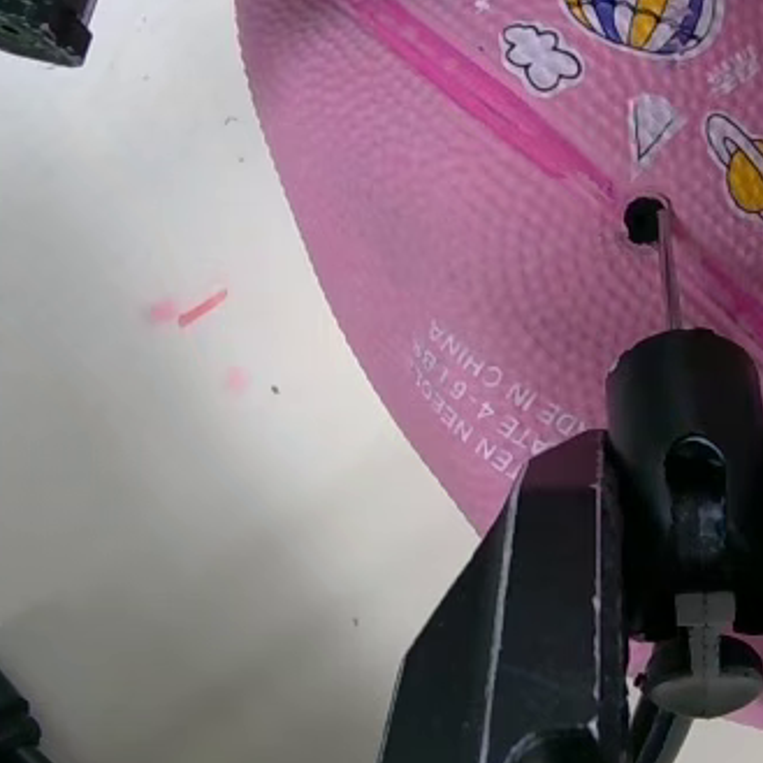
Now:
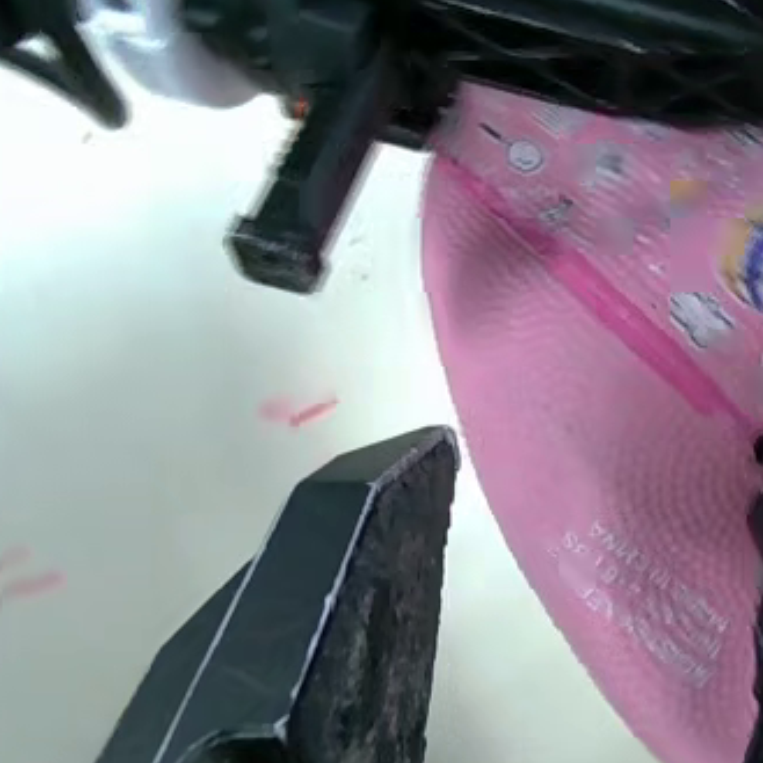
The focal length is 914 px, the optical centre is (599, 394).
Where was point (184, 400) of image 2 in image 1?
[66, 308]
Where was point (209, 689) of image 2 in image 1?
on the gripper
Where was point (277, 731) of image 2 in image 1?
on the gripper
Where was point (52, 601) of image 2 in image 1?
out of view
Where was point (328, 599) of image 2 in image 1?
on the gripper
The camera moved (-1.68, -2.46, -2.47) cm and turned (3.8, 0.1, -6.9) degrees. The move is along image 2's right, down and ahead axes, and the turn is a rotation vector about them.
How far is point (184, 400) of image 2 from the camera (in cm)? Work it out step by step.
Match in image 1: (66, 308)
Lens distortion: too large to triangulate
Depth by eye ≈ 25.9 cm
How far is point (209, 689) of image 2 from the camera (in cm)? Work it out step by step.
Match in image 1: it moves with the camera, so can't triangulate
Depth by eye ≈ 6.1 cm
